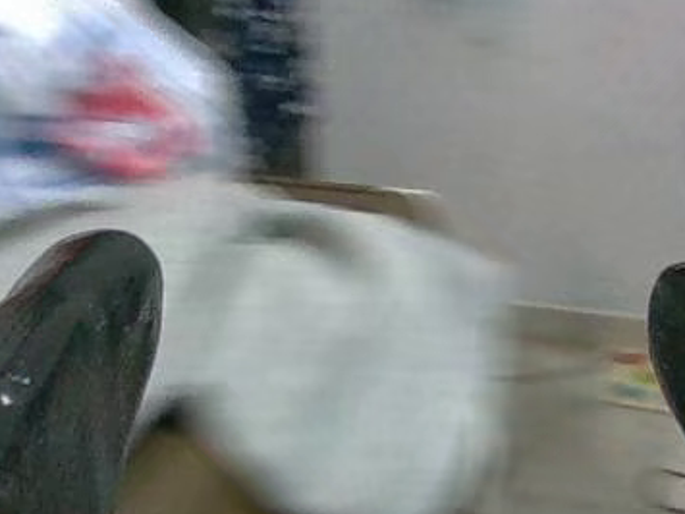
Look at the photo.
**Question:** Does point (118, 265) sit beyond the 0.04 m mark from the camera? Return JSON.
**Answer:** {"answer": true}

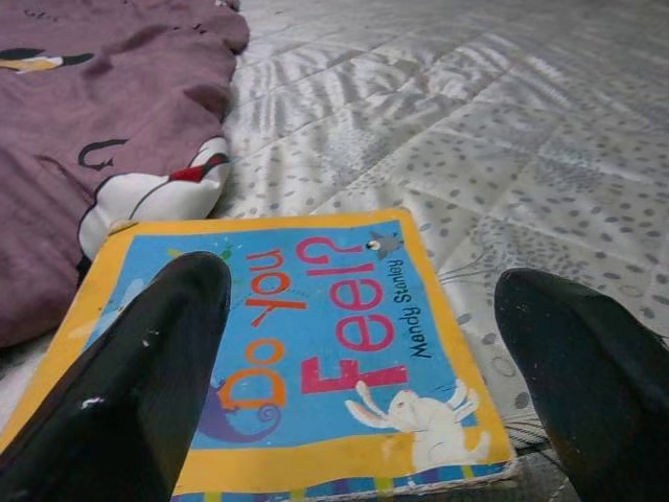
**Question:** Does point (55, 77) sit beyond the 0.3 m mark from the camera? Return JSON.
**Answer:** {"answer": true}

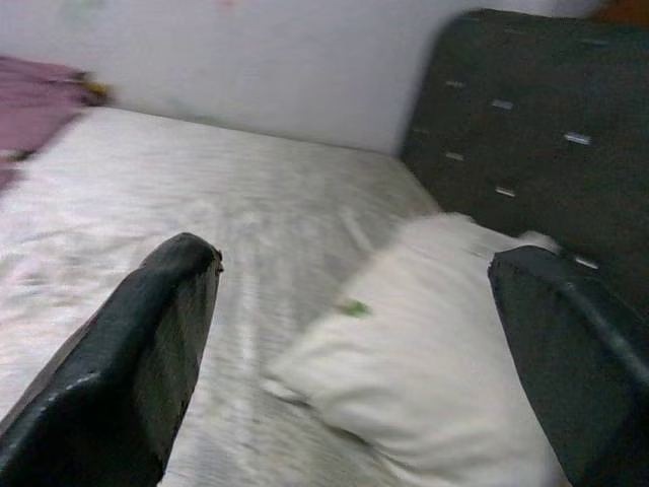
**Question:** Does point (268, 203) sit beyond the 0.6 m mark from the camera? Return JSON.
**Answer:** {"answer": true}

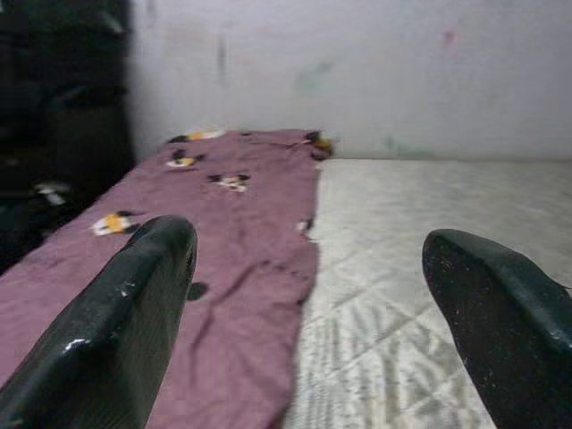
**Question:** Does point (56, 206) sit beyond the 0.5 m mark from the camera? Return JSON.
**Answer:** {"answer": true}

